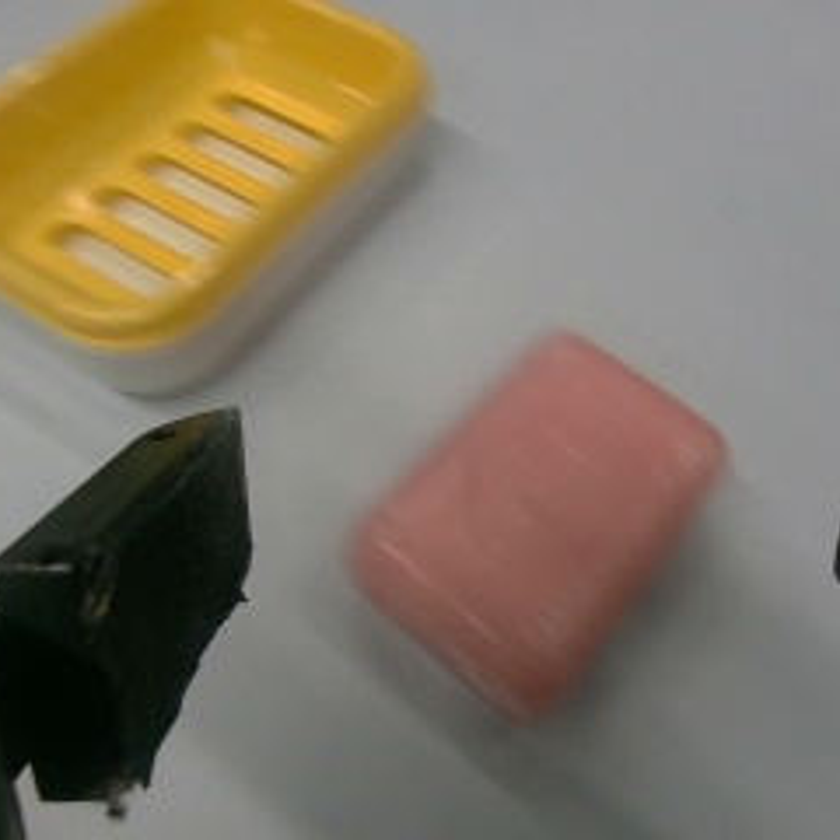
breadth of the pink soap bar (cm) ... 5.0
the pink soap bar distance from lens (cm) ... 15.1
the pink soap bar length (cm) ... 7.5
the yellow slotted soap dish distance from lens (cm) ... 21.9
